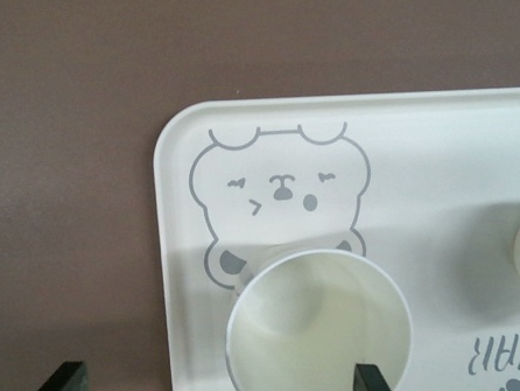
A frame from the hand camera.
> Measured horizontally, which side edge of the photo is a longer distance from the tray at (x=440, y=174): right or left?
left
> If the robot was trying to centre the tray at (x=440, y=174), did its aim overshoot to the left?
yes
